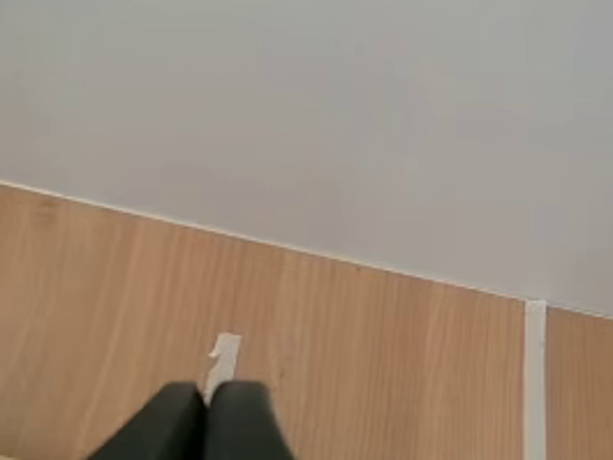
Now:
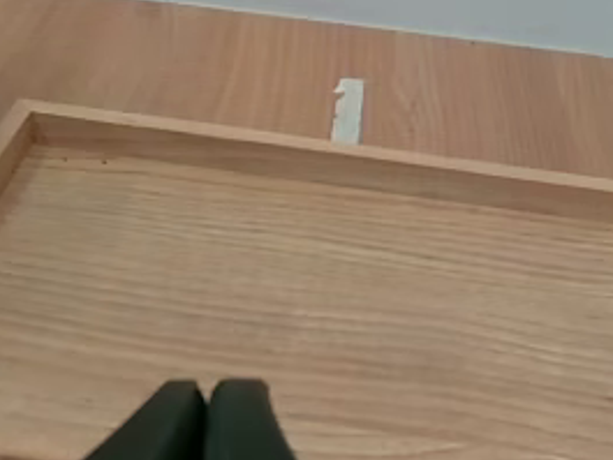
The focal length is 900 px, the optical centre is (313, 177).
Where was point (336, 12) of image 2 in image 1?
[229, 227]
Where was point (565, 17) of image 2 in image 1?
[448, 261]
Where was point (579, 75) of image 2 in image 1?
[450, 322]
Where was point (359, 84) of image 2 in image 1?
[236, 342]
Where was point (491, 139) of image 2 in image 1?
[344, 428]
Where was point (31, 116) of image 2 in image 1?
out of view
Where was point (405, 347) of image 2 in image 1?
out of view
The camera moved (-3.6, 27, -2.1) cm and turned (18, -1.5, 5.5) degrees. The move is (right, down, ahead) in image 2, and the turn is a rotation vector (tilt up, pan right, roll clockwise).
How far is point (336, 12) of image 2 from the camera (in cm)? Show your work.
In image 1: (229, 227)
Lens distortion: small
With the camera's turn undone = (229, 227) rotated by (-18, 1.5, -5.5) degrees = (268, 532)
Shift in y = 532 - 12 = 520 px
Pixels from centre = 532 - 177 = 355 px
Depth = (focal length × move down - pixels from centre × move ahead) / shift = (900 × 27 - 355 × (-2.1)) / 520 = (24300 - (-745.5)) / 520 = 25045.5 / 520 = 48.2 cm
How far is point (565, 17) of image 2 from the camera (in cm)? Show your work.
In image 1: (448, 261)
Lens distortion: small
With the camera's turn undone = (448, 261) rotated by (-18, 1.5, -5.5) degrees = (507, 549)
Shift in y = 549 - 17 = 532 px
Pixels from centre = 549 - 177 = 372 px
Depth = (focal length × move down - pixels from centre × move ahead) / shift = (900 × 27 - 372 × (-2.1)) / 532 = (24300 - (-781.2)) / 532 = 25081.2 / 532 = 47.1 cm
